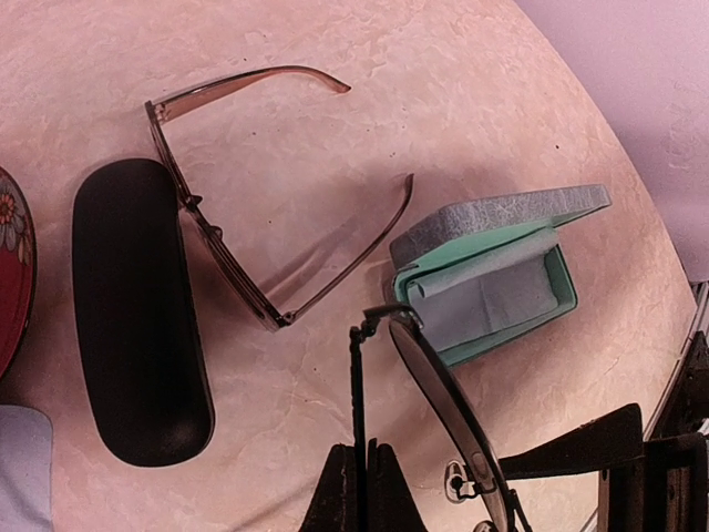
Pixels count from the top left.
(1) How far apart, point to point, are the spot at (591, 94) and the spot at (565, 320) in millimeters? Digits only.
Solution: 401
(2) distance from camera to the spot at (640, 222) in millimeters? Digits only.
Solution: 390
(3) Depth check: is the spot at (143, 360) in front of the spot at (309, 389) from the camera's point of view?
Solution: Yes
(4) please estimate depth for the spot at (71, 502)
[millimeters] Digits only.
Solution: 148
